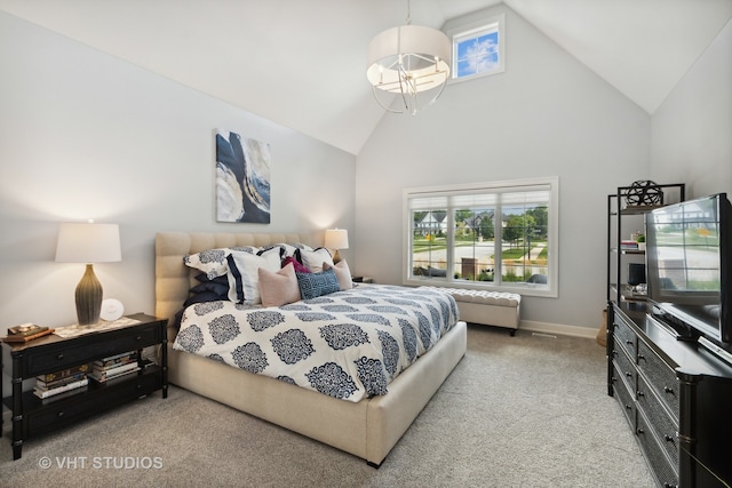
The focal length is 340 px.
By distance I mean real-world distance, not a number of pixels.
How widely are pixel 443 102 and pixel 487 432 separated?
4.29 metres

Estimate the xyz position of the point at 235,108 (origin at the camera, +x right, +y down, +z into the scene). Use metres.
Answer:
(-1.40, -1.45, 3.62)

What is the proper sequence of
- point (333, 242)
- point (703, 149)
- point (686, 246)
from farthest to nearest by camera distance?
point (333, 242), point (703, 149), point (686, 246)

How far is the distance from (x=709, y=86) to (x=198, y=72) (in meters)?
4.04

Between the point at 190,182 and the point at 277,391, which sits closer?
the point at 277,391

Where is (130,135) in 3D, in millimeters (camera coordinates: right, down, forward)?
(-1932, -893, 2791)

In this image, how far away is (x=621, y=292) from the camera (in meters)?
3.36

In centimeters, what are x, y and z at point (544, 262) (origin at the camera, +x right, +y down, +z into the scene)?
(233, 24, 443)

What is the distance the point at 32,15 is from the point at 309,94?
96.4 inches

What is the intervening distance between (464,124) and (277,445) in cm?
443

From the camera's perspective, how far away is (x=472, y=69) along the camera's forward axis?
477 cm

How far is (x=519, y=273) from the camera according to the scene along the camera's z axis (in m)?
4.61

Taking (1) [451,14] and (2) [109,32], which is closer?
(2) [109,32]

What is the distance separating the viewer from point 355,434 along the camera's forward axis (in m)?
1.88

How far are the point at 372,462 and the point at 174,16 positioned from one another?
343 centimetres

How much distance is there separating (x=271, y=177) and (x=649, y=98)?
13.8 ft

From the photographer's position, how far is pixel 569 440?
207 cm

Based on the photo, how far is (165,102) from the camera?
9.90ft

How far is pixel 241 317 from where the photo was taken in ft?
7.98

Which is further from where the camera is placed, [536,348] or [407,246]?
[407,246]

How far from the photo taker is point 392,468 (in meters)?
1.82

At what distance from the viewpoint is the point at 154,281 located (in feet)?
9.71

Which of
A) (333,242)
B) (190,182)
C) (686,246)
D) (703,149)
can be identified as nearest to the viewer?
(686,246)
